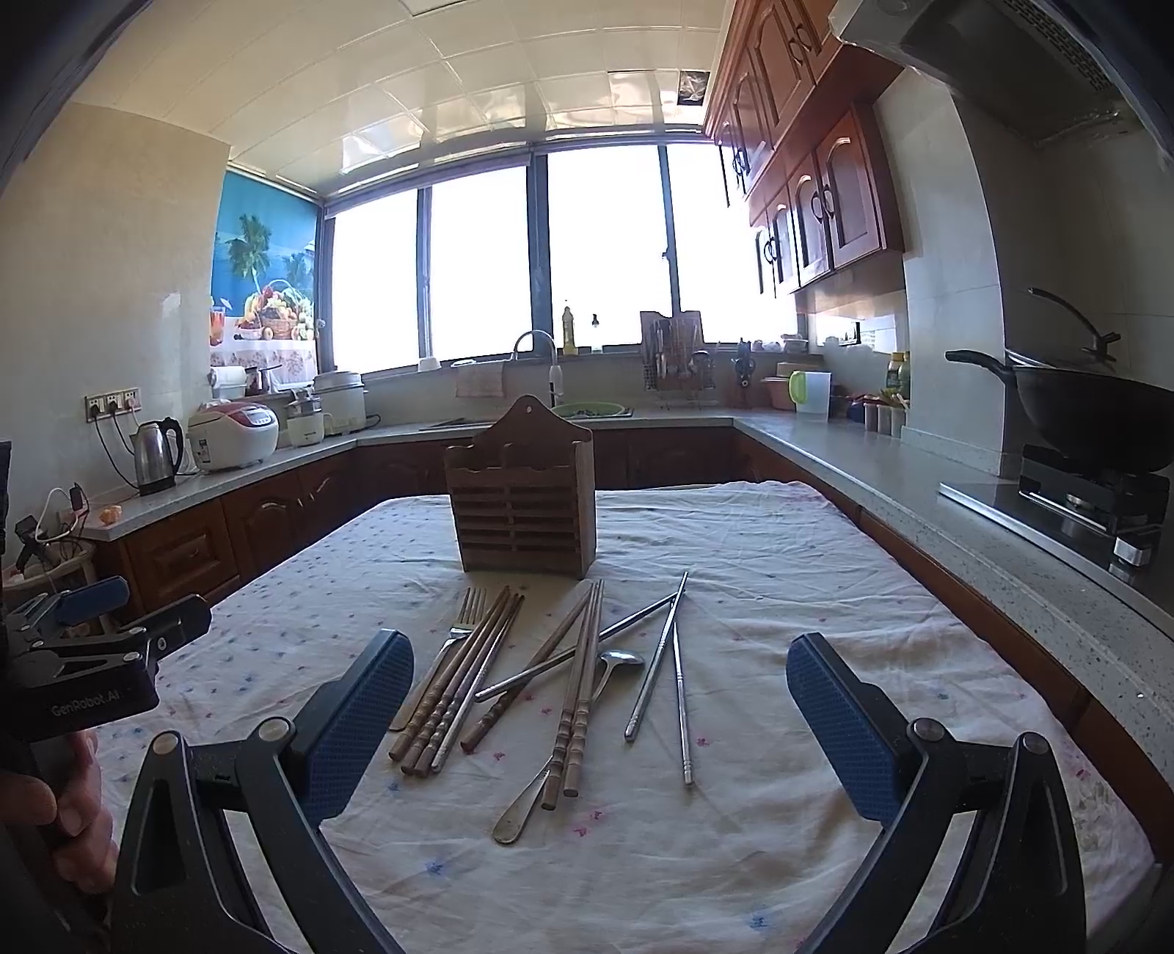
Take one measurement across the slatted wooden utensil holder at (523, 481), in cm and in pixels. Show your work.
Actual size ≈ 19.1 cm
Opposite edges: (517, 400), (522, 571)
Size in the image = sqrt((522 - 517)^2 + (571 - 400)^2) = 171 px
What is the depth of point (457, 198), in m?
2.009
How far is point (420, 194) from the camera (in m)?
1.981
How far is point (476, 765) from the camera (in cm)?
21.9
